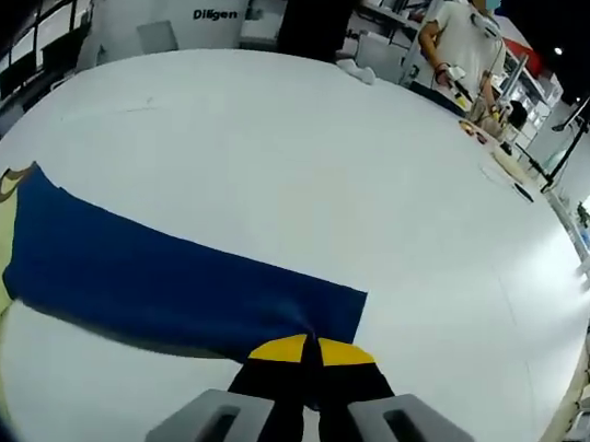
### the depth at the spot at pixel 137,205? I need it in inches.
6.6

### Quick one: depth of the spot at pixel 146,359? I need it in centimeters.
9.8

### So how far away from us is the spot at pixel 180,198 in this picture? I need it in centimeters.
18.1

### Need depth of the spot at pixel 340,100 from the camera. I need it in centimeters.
43.2

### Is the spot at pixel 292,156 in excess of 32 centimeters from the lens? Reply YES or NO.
NO

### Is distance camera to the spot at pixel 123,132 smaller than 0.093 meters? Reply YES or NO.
NO

